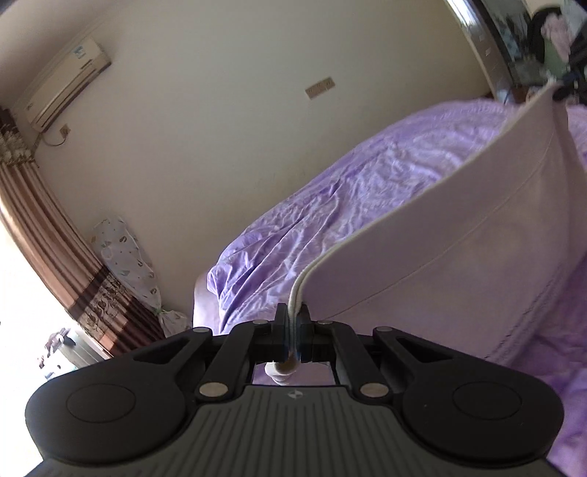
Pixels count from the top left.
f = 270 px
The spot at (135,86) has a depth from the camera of one hundred fifty-six centimetres.
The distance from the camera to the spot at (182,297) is two hundred seven centimetres.
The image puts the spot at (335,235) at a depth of eighty-one centimetres.
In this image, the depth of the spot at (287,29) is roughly one hundred sixty-nine centimetres.
